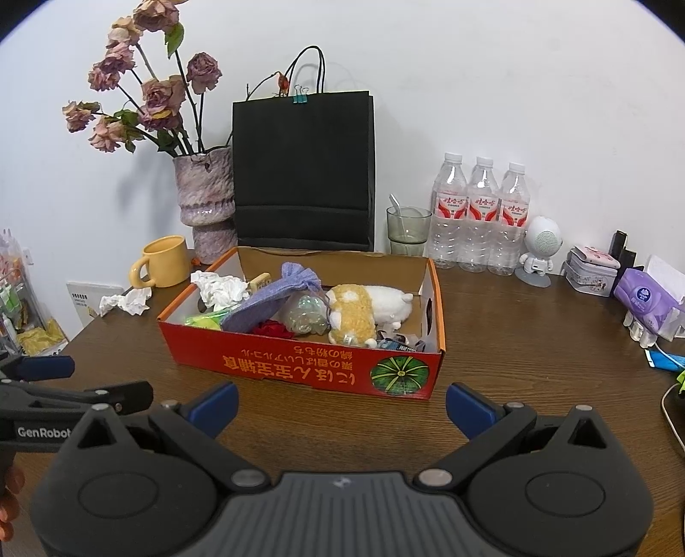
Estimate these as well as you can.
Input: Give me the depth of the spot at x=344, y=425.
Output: Somewhere near 308 mm.
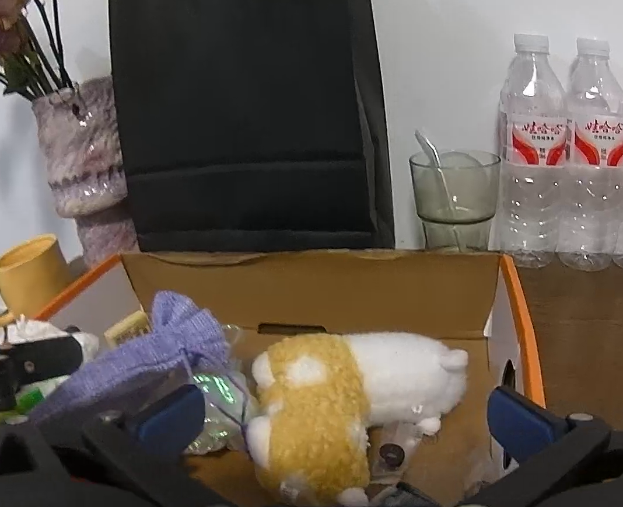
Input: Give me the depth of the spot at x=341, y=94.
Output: Somewhere near 314 mm.
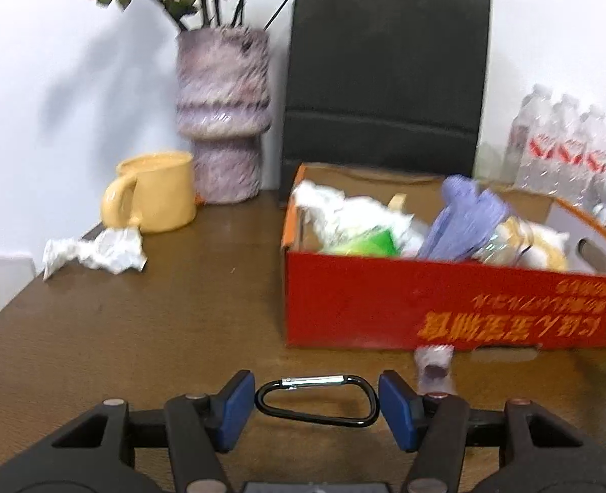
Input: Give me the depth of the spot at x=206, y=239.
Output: Somewhere near 404 mm.
